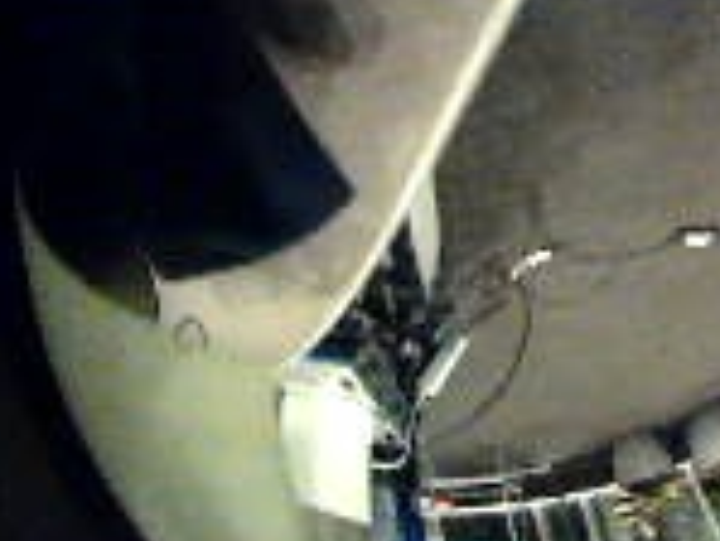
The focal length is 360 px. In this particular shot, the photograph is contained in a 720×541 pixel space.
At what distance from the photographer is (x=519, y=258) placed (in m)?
1.160

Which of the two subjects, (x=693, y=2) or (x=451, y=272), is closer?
(x=693, y=2)

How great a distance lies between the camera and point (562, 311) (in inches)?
51.79

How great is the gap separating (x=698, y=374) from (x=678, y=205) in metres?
1.434

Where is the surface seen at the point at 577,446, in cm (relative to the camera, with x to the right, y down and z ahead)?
(131.1, 140.4, 248.3)

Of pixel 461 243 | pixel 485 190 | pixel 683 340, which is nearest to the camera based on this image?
pixel 485 190

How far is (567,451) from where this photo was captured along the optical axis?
101.15 inches

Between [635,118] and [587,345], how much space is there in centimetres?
111.5

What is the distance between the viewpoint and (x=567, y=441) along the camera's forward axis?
240.8 centimetres

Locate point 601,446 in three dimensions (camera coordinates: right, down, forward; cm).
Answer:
(151.7, 148.7, 248.4)

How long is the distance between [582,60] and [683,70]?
274 millimetres

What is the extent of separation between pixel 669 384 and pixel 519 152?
1.785 m

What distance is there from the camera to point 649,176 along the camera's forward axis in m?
0.782

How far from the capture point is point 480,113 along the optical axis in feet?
2.778

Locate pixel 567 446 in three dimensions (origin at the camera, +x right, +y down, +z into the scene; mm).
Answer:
(1235, 1377, 2488)

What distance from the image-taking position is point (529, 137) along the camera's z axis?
0.842m

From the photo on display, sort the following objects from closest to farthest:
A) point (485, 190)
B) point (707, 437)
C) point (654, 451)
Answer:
point (485, 190), point (707, 437), point (654, 451)

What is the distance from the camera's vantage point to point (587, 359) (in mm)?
1551

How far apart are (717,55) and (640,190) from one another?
1.551 feet

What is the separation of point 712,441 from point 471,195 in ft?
7.969

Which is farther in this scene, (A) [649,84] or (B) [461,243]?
(B) [461,243]

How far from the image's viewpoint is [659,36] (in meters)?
0.513

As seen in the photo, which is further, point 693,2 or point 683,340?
point 683,340
